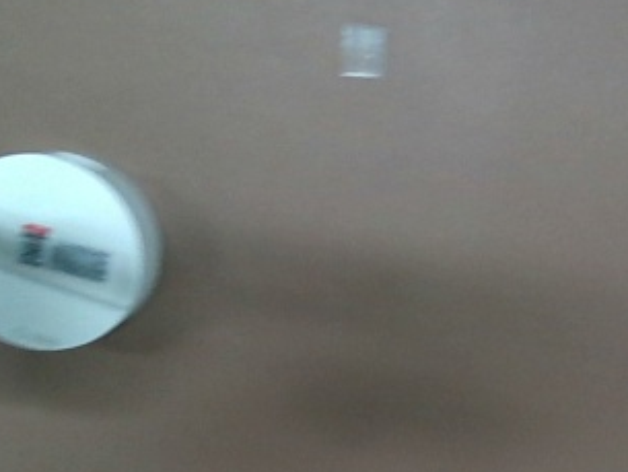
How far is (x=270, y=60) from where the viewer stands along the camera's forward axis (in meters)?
0.499

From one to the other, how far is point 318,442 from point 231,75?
239mm

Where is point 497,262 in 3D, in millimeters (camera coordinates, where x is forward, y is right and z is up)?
(500, 117, -17)

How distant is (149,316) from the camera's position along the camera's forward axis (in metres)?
0.529

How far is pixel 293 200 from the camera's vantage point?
509 millimetres

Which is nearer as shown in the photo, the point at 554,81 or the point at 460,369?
the point at 554,81

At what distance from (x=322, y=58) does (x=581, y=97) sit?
6.27 inches

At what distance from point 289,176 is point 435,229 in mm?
96

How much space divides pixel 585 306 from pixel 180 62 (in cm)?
29.2

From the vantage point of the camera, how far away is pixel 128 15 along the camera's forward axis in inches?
19.86

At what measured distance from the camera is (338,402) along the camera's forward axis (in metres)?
0.524

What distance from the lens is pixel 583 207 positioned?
489mm

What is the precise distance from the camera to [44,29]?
20.12 inches

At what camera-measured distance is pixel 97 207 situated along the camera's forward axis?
0.488 m

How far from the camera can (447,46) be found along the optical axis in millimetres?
485

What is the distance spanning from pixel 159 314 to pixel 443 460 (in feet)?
0.686

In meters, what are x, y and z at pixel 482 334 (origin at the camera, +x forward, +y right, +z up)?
(0.508, 0.109, -0.064)

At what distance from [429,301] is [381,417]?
0.277 ft

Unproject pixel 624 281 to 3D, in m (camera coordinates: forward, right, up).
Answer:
(0.493, 0.200, -0.028)

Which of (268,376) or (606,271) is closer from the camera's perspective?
(606,271)

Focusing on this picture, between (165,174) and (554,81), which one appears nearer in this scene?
(554,81)
